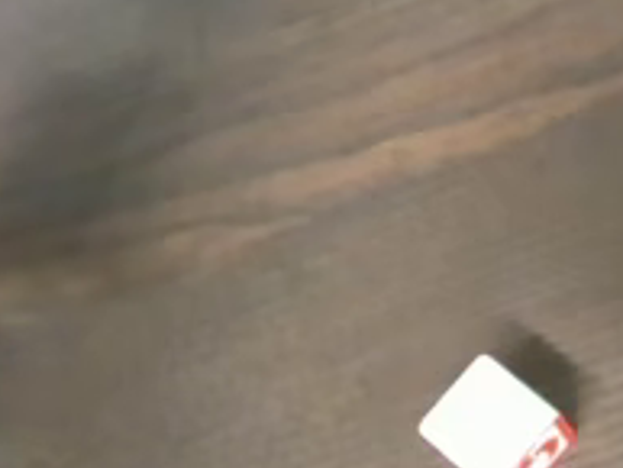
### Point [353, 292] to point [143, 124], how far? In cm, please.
Roughly 12.1 centimetres.

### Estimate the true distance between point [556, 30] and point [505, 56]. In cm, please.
They're about 2.1 centimetres apart.

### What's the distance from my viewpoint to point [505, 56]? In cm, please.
38.2 centimetres, roughly.

